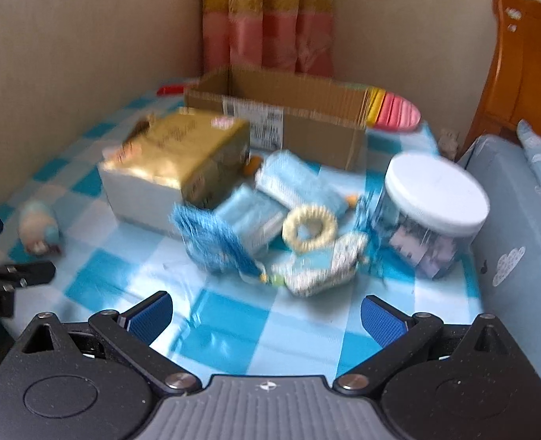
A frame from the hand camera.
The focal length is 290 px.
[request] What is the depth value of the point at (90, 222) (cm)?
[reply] 26 cm
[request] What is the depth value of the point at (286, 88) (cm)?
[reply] 42 cm
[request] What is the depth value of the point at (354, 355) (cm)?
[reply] 18 cm
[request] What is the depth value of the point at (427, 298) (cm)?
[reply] 22 cm
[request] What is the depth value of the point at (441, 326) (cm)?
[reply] 8 cm
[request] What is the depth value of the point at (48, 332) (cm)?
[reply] 7 cm
